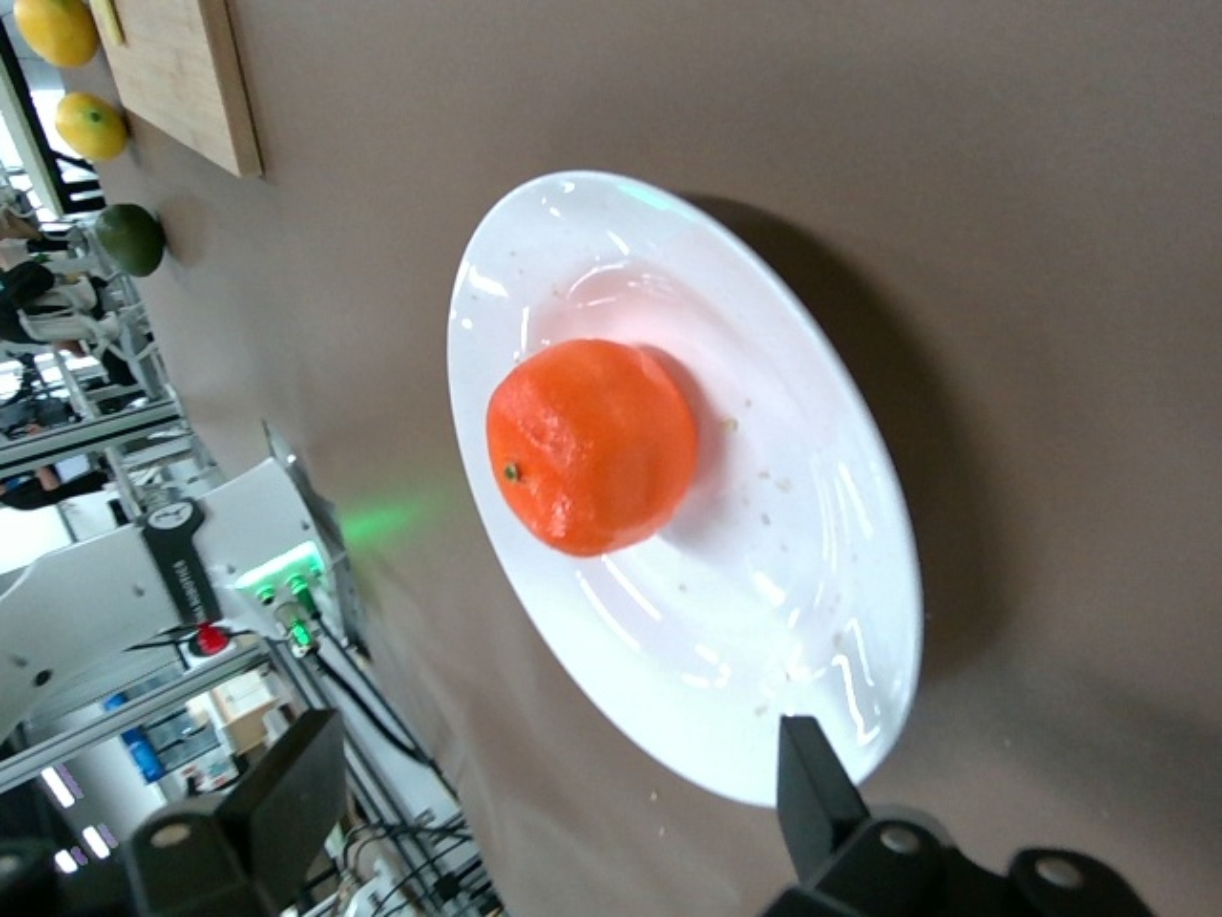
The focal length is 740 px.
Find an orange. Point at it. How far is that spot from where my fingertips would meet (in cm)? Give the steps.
Where the fingertips would meet: at (566, 730), depth ≈ 16.4 cm
Orange: at (592, 425), depth ≈ 22.3 cm
Ahead = object depth - fingertip depth = 22.3 - 16.4 = 5.9 cm
Right of the fingertips ≈ 0.4 cm
Down from the fingertips ≈ -7.1 cm
Total distance = √(ahead² + right² + down²) = √(5.9² + 0.4² + (-7.1)²) = 9.2 cm
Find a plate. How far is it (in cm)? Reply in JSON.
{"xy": [770, 606], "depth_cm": 25.0}
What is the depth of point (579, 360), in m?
0.233
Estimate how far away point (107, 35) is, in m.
0.635
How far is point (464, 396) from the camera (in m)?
0.318
